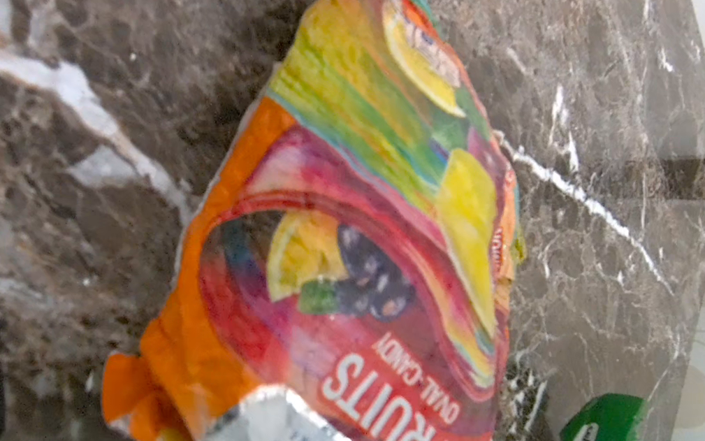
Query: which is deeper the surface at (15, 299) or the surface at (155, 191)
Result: surface at (155, 191)
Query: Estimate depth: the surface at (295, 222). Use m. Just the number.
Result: 0.089
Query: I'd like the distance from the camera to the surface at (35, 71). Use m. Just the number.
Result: 0.081
